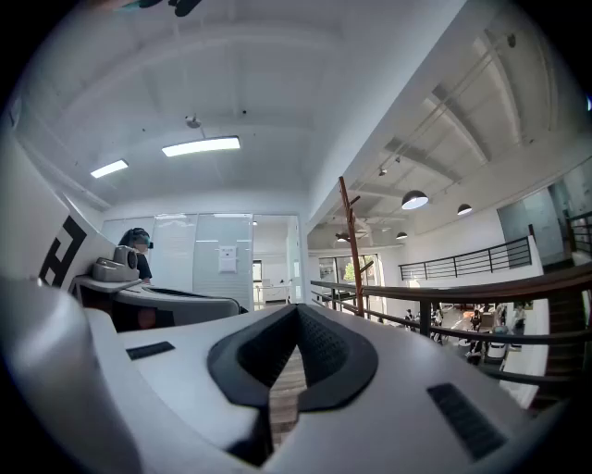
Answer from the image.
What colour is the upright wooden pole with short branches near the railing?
Reddish brown

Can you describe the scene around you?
I'm on an upper level of a bright, white-walled indoor space, looking out over a lower floor through a railing on the right. A person with dark hair is on the left near some pale equipment, with a paper sheet on the glass or panelled wall behind. Overhead are lit ceiling panels and hanging lamps, and my own pale casing and black jaws fill the foreground.

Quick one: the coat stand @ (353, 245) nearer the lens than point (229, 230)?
yes

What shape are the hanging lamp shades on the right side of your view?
Dome-shaped

